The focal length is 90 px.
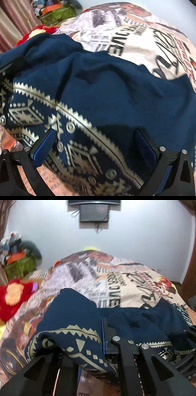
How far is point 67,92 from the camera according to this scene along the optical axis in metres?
0.127

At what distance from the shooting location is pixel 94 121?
10.7 centimetres

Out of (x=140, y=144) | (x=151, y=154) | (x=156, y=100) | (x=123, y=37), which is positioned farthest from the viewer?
(x=123, y=37)

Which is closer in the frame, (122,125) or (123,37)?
(122,125)

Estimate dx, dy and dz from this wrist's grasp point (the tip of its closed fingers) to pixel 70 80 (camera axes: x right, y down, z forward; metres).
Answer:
(-0.038, -0.069, 0.008)

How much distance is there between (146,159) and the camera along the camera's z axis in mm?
69

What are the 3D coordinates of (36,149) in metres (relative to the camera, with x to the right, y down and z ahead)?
(-0.054, 0.045, 0.059)

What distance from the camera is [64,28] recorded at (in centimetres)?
34.5

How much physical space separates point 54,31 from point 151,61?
1.856 feet

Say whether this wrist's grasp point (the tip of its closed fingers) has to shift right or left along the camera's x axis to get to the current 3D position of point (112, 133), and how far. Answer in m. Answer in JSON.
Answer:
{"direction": "right", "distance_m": 0.021}

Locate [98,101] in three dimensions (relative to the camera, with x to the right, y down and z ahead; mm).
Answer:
(1, 5, 119)

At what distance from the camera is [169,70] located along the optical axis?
0.160 metres

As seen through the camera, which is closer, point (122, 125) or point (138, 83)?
point (122, 125)

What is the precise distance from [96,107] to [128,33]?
0.721 ft

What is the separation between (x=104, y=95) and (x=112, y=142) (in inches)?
2.38

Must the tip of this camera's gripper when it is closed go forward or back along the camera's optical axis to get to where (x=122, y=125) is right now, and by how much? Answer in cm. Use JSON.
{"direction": "back", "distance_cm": 2.2}

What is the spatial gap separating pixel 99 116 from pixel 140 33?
256 mm

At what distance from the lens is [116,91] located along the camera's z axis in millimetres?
125

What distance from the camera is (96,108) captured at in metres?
0.116

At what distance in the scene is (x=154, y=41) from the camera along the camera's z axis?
0.174 m

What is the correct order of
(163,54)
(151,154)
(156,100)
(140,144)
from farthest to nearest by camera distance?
(163,54) > (156,100) > (140,144) > (151,154)

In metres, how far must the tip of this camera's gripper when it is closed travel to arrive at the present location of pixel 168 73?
0.196

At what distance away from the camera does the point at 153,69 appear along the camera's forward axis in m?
0.178

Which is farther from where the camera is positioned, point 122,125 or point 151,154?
point 122,125

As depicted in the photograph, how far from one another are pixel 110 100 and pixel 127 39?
0.178m

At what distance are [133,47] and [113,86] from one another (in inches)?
5.52

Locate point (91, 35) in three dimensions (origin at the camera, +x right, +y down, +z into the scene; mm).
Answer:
(-19, -201, 247)
